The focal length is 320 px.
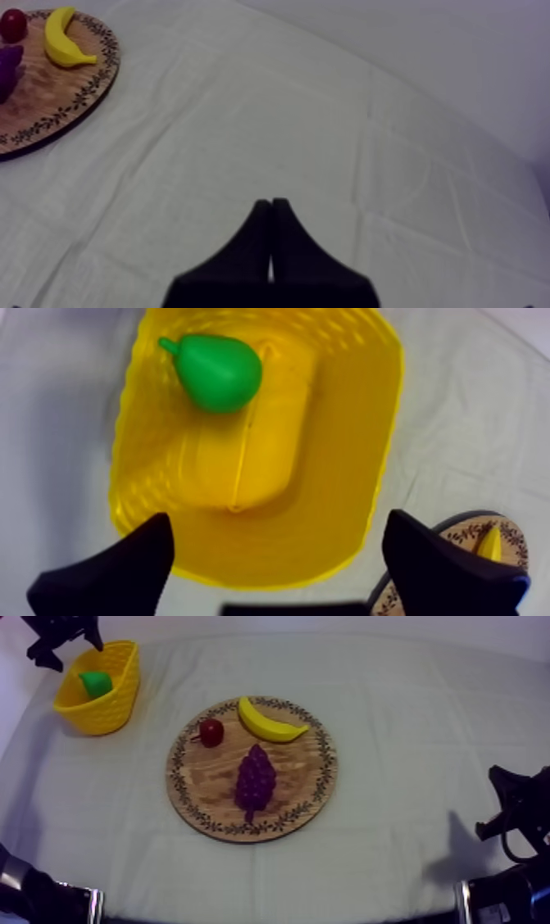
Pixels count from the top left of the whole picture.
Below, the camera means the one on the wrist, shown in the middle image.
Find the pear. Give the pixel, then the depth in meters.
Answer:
(217,372), 0.235 meters

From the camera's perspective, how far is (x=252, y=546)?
0.881 feet

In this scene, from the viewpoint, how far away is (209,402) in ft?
0.83

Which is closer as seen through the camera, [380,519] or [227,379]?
[227,379]

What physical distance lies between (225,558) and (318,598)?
0.548 feet

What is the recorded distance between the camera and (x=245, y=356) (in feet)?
0.79

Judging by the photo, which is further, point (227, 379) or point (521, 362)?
point (521, 362)

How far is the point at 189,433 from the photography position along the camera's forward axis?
296 mm

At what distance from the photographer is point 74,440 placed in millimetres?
292

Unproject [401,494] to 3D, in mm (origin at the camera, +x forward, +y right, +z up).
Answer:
(346, 147, -36)

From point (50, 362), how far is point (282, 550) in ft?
1.04

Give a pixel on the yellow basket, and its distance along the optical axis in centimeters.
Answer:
[373, 456], 23.3 centimeters

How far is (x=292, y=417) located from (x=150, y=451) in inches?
5.53

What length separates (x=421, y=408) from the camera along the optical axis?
0.33 meters

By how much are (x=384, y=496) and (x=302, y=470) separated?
0.344 feet

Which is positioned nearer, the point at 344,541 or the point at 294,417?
the point at 344,541

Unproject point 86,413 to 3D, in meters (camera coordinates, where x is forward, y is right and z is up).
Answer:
(0.289, -0.198, 0.054)

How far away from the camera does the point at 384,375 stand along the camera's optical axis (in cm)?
22.1

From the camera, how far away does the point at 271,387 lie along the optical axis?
302mm
